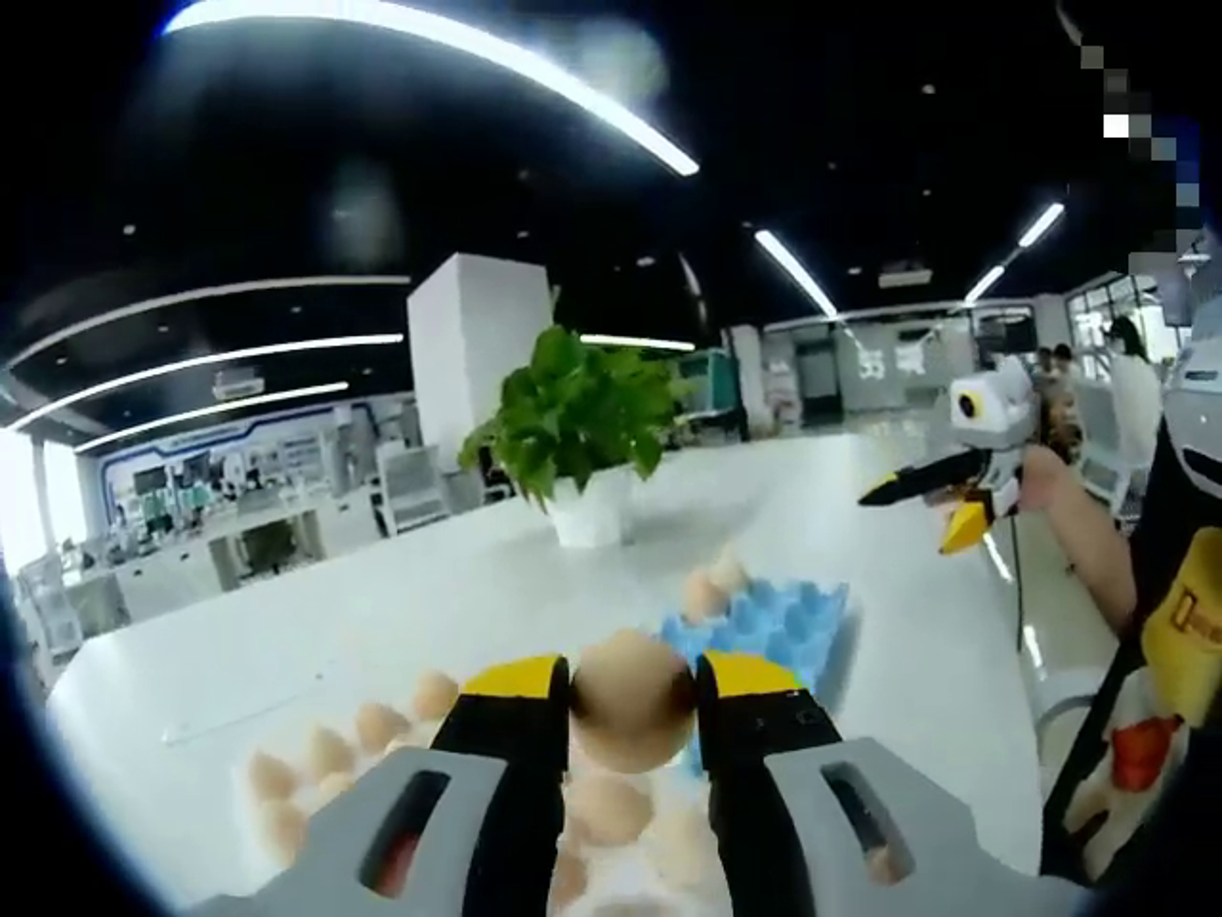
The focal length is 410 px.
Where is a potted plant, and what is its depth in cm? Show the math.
Position in the image: (587, 411)
Edges: (538, 500), (611, 349)
Apparent size = sqrt((611 - 538)**2 + (500 - 349)**2) = 168 px
Real size ~ 25.0 cm
Depth = focal length * real size / apparent size = 410 * 25.0 / 168 = 61.0 cm
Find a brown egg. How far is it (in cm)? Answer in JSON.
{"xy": [634, 688], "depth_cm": 9.4}
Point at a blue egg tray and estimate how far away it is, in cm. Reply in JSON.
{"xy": [787, 625], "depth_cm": 28.1}
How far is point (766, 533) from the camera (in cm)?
59.0
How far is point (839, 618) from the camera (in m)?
0.276
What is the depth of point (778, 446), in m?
1.444
